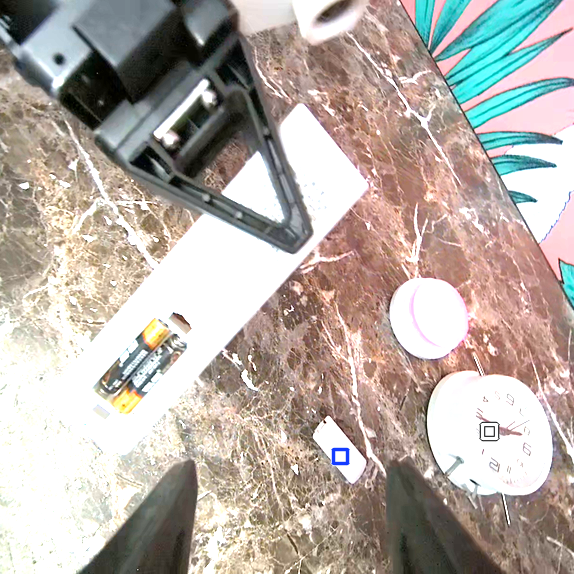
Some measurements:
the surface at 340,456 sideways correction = 0.050 metres right.
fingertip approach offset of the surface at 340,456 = 0.145 metres.
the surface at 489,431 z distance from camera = 0.314 metres.
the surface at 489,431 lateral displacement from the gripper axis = 0.198 metres right.
